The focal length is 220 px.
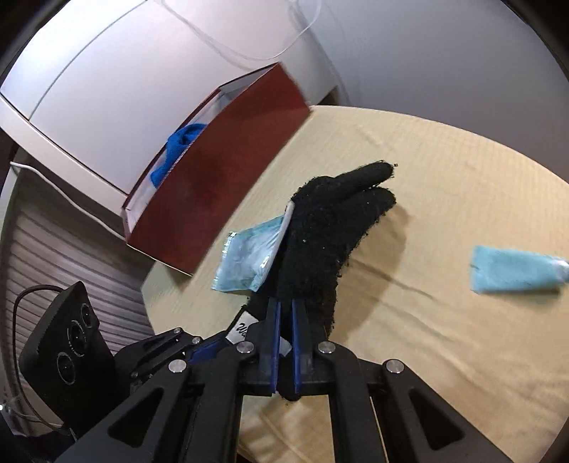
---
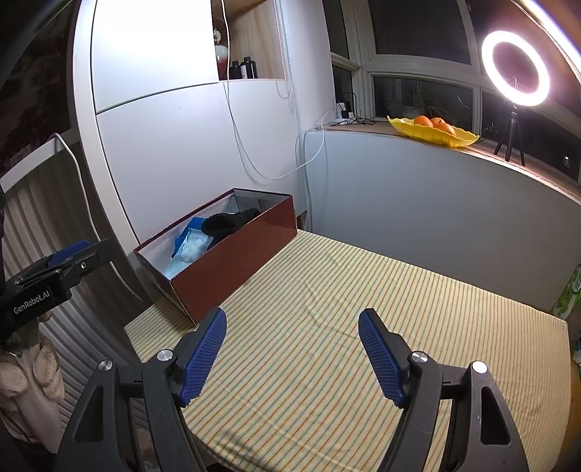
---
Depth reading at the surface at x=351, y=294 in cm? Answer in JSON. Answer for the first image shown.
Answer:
{"result_cm": 16.1}
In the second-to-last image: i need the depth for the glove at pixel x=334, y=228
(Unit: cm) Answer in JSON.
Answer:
{"result_cm": 11.7}
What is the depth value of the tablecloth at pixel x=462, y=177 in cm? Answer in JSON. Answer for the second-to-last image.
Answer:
{"result_cm": 14.5}
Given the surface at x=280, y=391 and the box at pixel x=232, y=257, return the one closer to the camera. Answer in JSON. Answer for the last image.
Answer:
{"result": "surface at x=280, y=391"}
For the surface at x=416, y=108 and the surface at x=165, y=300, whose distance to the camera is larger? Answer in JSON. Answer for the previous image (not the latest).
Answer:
{"result": "surface at x=416, y=108"}
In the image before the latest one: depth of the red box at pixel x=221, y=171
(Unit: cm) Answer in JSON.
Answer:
{"result_cm": 24.0}
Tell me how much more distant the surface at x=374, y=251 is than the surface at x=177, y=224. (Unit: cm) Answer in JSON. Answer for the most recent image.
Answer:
{"result_cm": 34.2}
